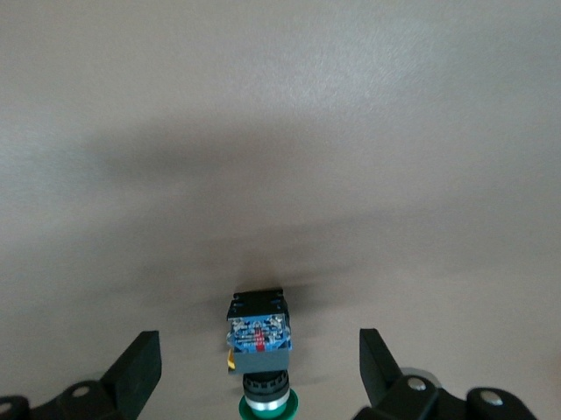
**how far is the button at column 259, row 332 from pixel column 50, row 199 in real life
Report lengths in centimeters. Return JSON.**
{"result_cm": 14}

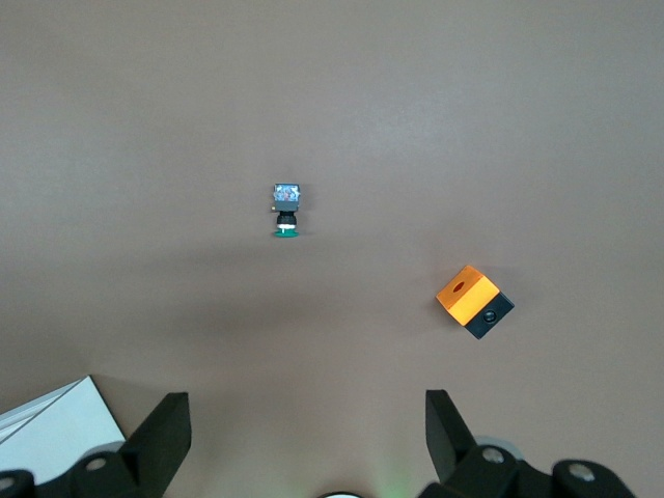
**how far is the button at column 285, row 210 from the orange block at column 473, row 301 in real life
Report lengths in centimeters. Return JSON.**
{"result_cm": 30}

